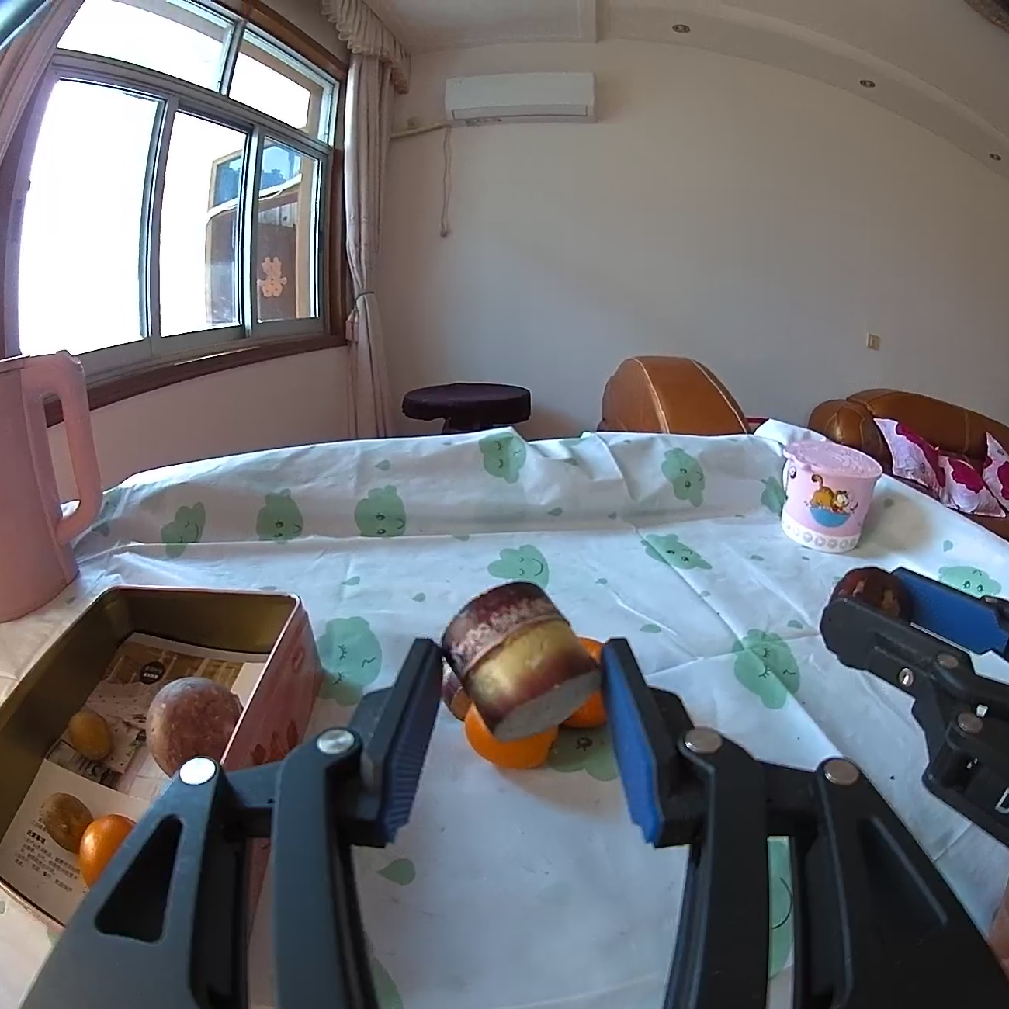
Input: What gripper opening do I need for the short brown cut chunk? Give it in centimetres. Digits only.
Output: 3.0
Input: What depth would a depth sensor at the camera report for the pink lidded cup? Give it in centimetres. Digits only.
Output: 35.6
Input: farther from camera: the round brownish fruit or the open tin box?
Output: open tin box
Input: Which is at a greater distance from the camera, the short brown cut chunk or the tablecloth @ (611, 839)?
Output: tablecloth
